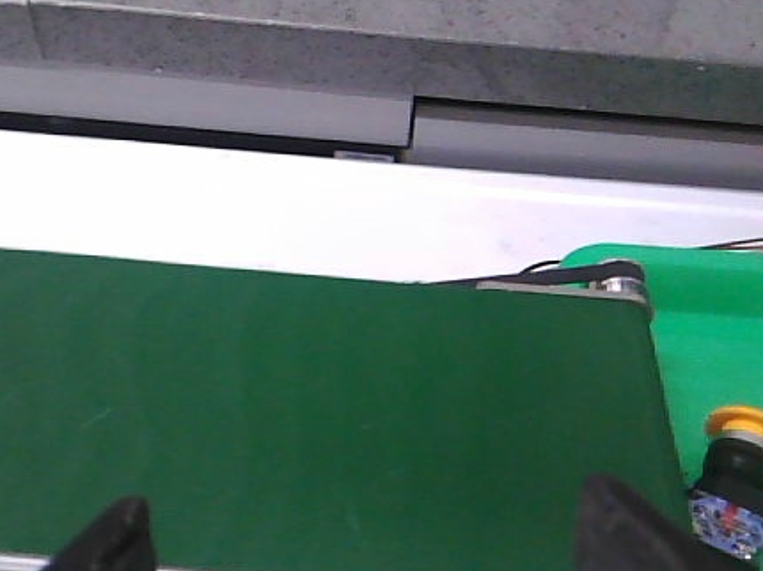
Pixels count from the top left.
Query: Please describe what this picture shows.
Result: The picture shows a dark green, conveyor-like surface in front of a white strip and a grey ledge, with a bright green bin-like object and an item with a yellow-orange top on the right, and blurry dark shapes along the bottom edge.
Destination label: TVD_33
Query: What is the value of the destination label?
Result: TVD_33
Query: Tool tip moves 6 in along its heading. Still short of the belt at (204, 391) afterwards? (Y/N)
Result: Y
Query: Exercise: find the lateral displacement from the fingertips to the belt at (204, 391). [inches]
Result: 2.6 in left
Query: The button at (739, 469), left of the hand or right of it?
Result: right
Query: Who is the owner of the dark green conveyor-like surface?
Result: The photo cannot show this.
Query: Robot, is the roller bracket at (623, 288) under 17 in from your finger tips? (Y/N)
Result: Y
